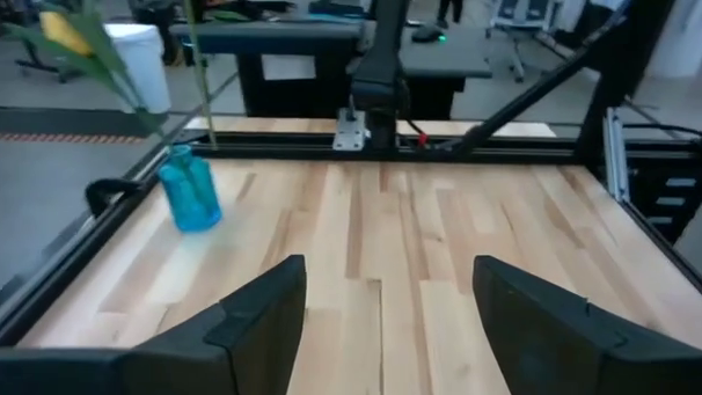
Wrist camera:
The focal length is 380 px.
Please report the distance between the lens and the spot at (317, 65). The depth is 95.0 cm.
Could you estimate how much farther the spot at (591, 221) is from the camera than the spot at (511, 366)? My estimate is 43.7 cm.
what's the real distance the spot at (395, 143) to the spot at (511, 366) Looks like 59.3 cm.
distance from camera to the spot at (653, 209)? Roughly 67.5 cm.
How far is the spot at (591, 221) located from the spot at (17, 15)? Roughly 541.3 cm.
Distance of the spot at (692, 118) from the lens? 272.0 cm.
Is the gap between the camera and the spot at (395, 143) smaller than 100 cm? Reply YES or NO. YES.
